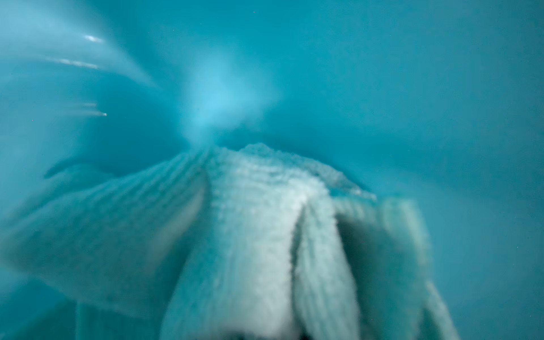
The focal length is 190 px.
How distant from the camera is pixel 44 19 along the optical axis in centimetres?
6.0

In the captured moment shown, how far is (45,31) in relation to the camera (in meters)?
0.061

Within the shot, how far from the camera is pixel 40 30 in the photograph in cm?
6.0
